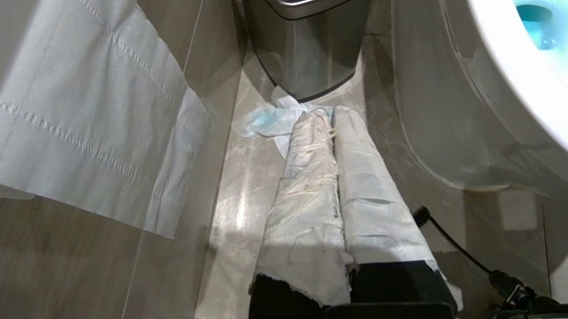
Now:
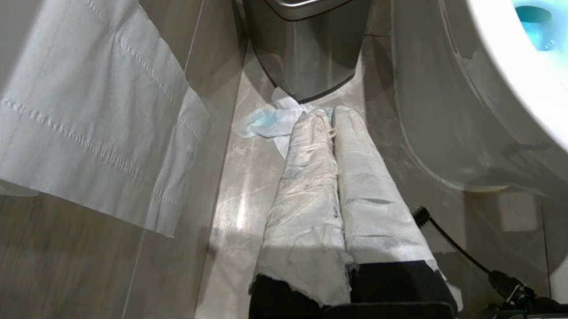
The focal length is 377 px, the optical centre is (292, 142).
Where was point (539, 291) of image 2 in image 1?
[539, 291]
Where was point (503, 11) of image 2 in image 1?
[504, 9]
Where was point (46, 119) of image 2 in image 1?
[43, 122]
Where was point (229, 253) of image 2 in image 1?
[229, 252]
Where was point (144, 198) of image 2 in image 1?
[142, 200]
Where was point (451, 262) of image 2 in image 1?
[451, 261]
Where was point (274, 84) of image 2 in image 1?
[273, 83]
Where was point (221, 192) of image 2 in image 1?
[220, 192]
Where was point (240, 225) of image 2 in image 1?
[240, 224]
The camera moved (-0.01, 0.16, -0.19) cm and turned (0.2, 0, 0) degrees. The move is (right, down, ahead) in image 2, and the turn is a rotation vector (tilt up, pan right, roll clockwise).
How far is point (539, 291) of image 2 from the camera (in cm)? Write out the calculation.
Same point in image 1: (539, 291)
Lens distortion: small
Without the rotation = (539, 291) rotated by (-0.2, 0, 0) degrees = (539, 293)
Disparity in y = 293 - 291 = 2 px, too small to triangulate
Estimated depth ≈ 66.0 cm
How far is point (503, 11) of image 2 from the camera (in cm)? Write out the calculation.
Same point in image 1: (504, 9)
Lens distortion: small
Without the rotation = (504, 9) rotated by (-0.2, 0, 0) degrees = (504, 10)
Disparity in x = 504 - 503 = 1 px, too small to triangulate
Estimated depth ≈ 36.2 cm
